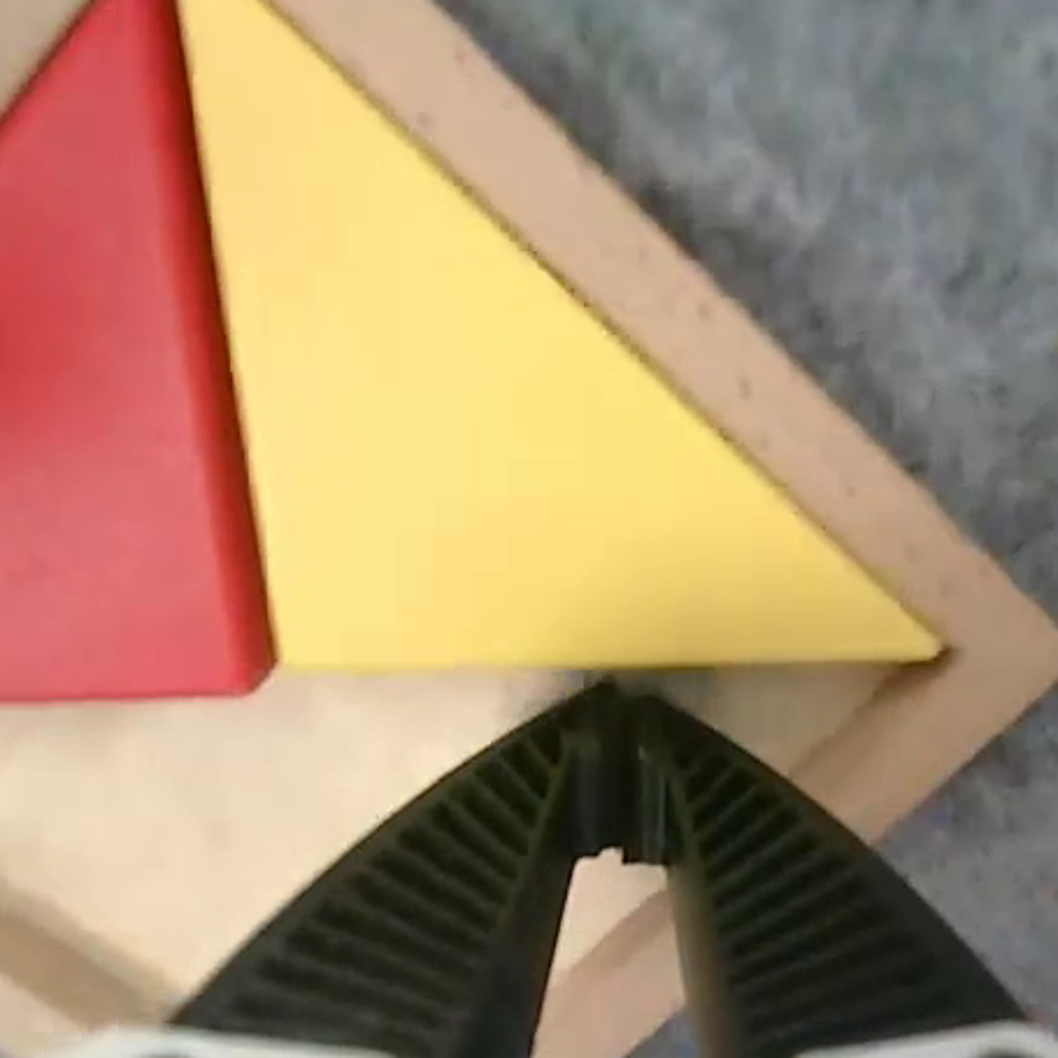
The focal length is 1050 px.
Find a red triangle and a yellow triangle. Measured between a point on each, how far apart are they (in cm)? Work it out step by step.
Red triangle: pixel (96, 552), depth ~ 10.5 cm
Yellow triangle: pixel (487, 489), depth ~ 10.5 cm
Gap across the image ~ 3.9 cm
Depth gap = 10.5 - 10.5 = 0.0 cm
Total distance = sqrt(gap across the image**2 + depth gap**2) = sqrt(3.9**2 + 0.0**2) = 3.9 cm
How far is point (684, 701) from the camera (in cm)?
12.3
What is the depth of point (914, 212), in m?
0.108
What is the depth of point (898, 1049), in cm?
7.6
